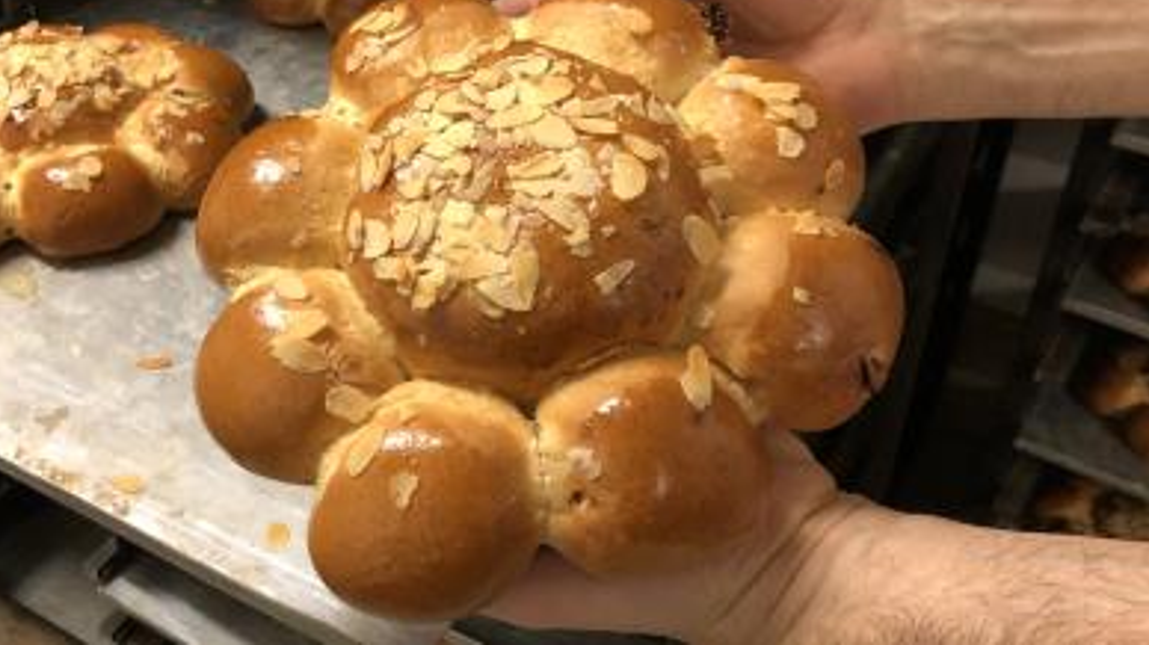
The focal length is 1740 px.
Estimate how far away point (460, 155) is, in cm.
73.8
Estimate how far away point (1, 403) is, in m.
0.914
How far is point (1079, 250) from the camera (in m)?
1.275
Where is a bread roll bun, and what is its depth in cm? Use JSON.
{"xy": [45, 140], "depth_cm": 101.7}
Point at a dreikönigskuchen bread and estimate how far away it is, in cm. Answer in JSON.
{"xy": [534, 291], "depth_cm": 71.3}
